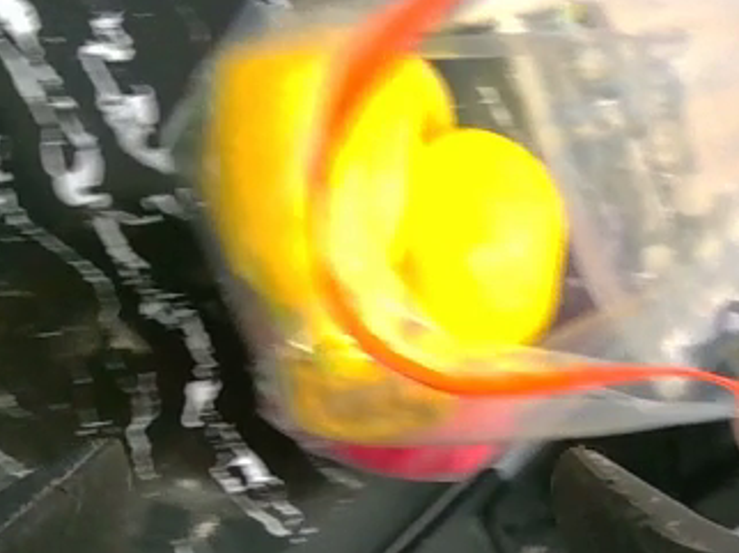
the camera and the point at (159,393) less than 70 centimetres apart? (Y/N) Y
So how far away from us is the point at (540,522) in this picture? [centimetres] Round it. 47 centimetres
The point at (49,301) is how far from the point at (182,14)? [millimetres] 163 millimetres
